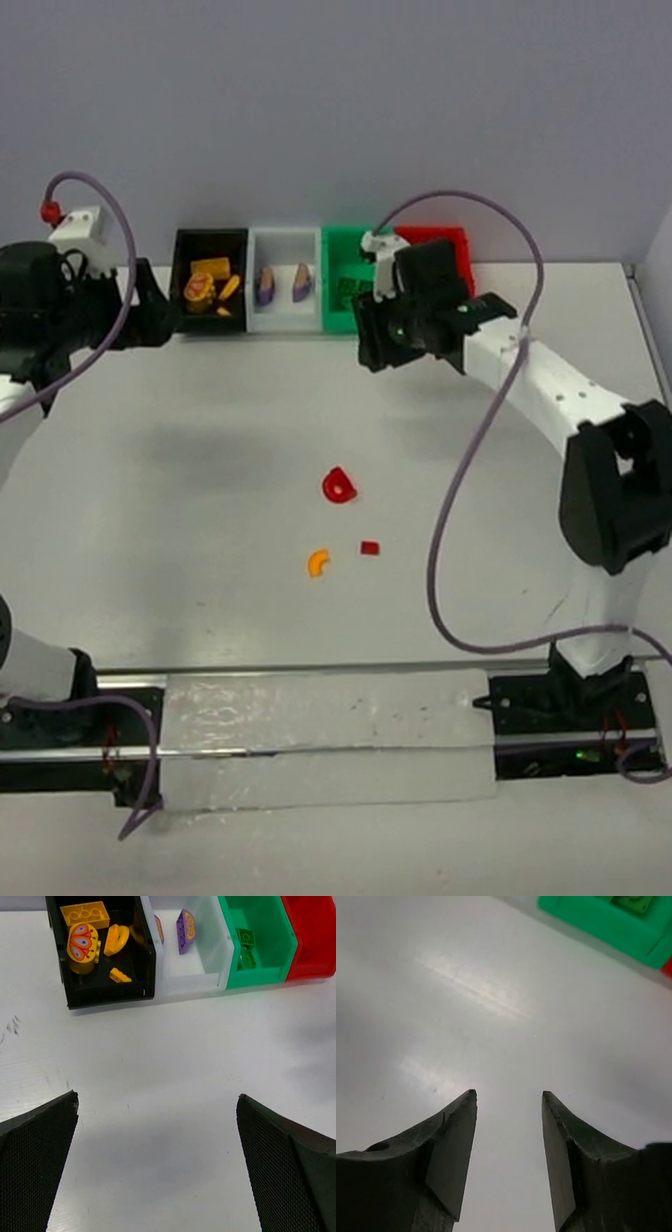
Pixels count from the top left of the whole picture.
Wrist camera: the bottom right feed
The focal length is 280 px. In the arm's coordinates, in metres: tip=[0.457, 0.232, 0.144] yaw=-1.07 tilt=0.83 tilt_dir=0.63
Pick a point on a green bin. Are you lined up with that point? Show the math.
Green bin: at (596, 920)
Spot straight below the gripper: (533, 1074)
Offset right in the image: about 0.056 m
Offset up in the image: about 0.130 m
Image right, in the arm's axes = (cos(yaw), sin(yaw)) = (cos(-1.07), sin(-1.07)) = (0.480, -0.877)
Image up, in the arm's axes = (-sin(yaw), cos(yaw)) = (0.877, 0.480)
Move = offset right * image right + offset up * image up = 0.056 * (0.480, -0.877) + 0.130 * (0.877, 0.480) = (0.141, 0.013) m
Goal = tip + move = (0.457, 0.232) + (0.141, 0.013) = (0.598, 0.245) m
Distance to move = sqrt(0.141^2 + 0.013^2) = 0.142 m
Lined up (within 0.02 m)? 0.142 >= 0.02, so no
